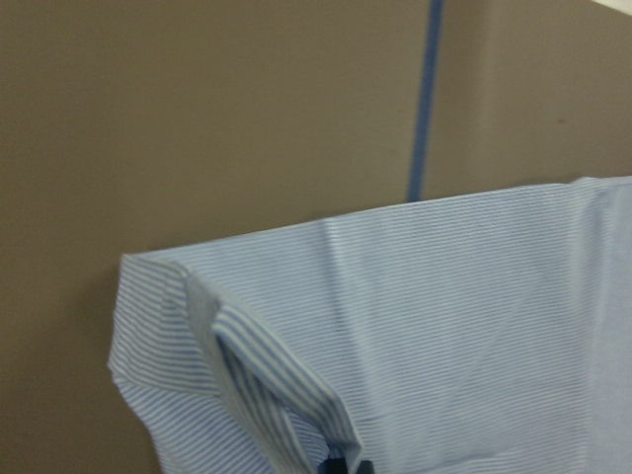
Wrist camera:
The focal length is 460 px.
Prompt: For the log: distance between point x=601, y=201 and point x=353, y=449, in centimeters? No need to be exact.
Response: The estimated distance from point x=353, y=449 to point x=601, y=201 is 28 cm.

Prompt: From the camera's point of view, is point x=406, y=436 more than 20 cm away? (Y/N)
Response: Y

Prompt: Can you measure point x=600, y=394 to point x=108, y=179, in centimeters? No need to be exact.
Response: Measured point to point, point x=600, y=394 and point x=108, y=179 are 36 cm apart.

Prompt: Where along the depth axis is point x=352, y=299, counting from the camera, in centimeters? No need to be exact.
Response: Along the camera's viewing axis, point x=352, y=299 is 28 cm out.

